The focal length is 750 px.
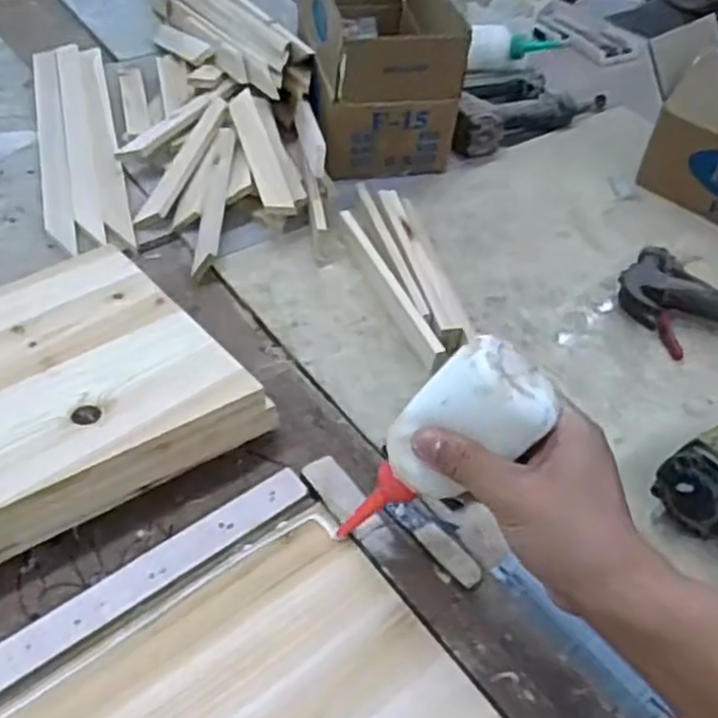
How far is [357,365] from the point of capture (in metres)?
0.627

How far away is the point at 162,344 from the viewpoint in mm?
552

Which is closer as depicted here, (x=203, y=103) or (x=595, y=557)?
(x=595, y=557)

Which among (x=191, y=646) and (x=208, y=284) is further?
(x=208, y=284)

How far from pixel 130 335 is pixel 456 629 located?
0.314m

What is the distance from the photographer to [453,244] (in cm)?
74.5

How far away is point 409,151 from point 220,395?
405mm

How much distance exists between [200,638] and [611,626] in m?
0.231

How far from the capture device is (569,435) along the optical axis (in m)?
0.411

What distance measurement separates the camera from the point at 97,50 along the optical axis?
930mm

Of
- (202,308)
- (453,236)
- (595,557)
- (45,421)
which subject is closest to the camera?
(595,557)

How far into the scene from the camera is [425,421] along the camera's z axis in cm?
42.4

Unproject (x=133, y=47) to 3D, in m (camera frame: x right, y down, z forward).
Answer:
(-0.295, -0.409, 0.974)

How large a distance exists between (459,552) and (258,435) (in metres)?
0.162

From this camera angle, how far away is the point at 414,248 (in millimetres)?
698

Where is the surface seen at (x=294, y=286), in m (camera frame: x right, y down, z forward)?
(-0.060, -0.067, 0.690)

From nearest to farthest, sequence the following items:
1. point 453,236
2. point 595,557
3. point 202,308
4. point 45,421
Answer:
1. point 595,557
2. point 45,421
3. point 202,308
4. point 453,236

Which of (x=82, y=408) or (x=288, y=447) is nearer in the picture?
(x=82, y=408)

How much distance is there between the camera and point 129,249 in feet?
2.307

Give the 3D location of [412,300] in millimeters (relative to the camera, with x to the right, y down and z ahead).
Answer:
(46, -50, 652)

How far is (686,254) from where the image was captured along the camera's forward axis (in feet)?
2.488

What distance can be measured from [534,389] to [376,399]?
211 mm
